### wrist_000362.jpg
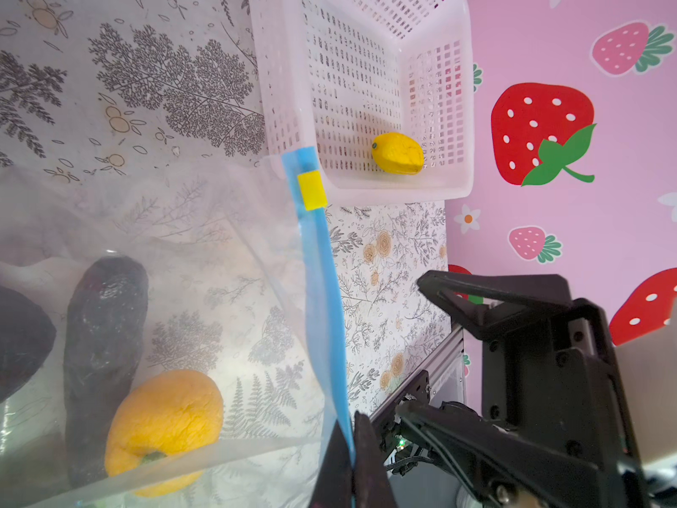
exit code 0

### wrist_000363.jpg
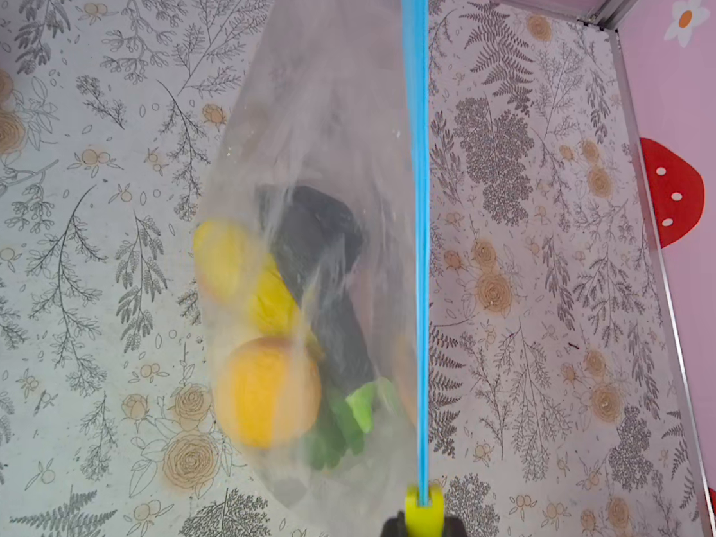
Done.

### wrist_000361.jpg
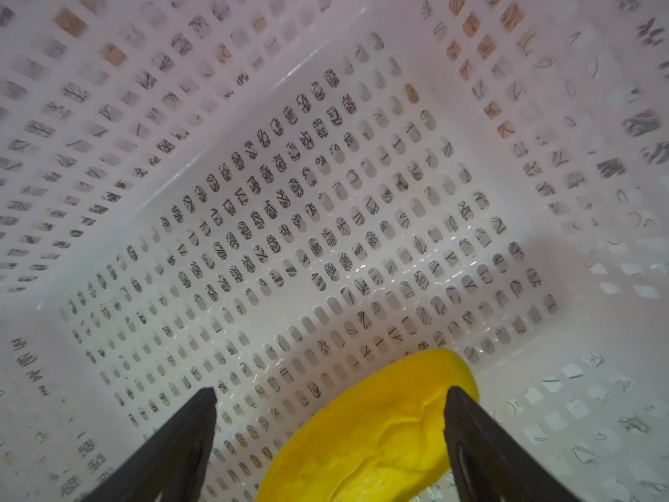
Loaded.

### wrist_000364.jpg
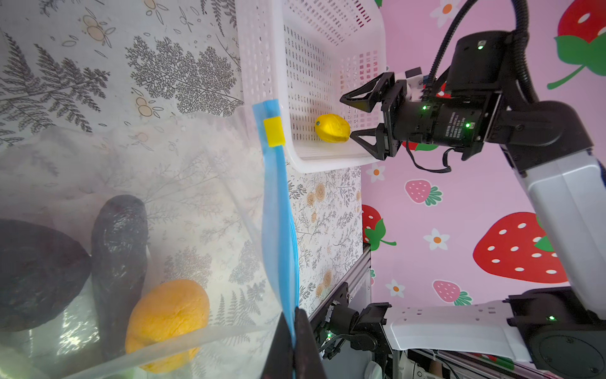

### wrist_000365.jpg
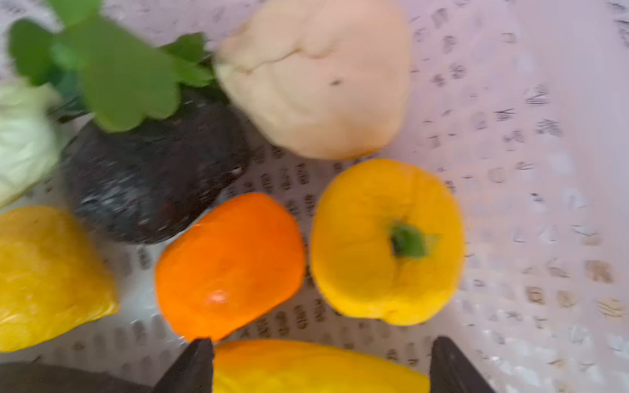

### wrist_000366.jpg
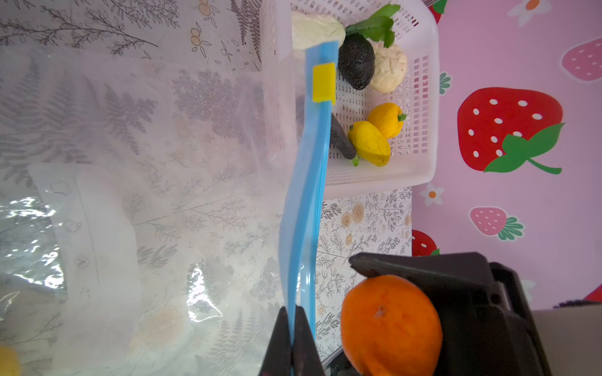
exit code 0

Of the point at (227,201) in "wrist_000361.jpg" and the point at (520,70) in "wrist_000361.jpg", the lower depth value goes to the point at (520,70) in "wrist_000361.jpg".
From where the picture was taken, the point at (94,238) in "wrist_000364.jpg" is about 18.1 cm away.
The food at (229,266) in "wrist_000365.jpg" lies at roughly 14.5 cm from the camera.
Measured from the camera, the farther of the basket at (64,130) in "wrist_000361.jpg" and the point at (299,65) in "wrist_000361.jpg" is the point at (299,65) in "wrist_000361.jpg".
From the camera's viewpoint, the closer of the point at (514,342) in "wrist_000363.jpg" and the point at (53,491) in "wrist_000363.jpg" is the point at (53,491) in "wrist_000363.jpg".
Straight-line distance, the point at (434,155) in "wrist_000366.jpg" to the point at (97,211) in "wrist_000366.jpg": 49.2 cm.
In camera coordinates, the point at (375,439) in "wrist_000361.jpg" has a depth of 12.0 cm.
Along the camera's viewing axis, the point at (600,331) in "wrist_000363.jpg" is 46.2 cm out.
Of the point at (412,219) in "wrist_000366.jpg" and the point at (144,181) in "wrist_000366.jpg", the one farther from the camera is the point at (412,219) in "wrist_000366.jpg".
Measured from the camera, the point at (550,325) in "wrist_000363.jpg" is 45.2 cm away.
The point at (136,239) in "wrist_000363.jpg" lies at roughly 39.9 cm from the camera.
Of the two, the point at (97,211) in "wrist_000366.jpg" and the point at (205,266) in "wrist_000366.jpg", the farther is the point at (205,266) in "wrist_000366.jpg".
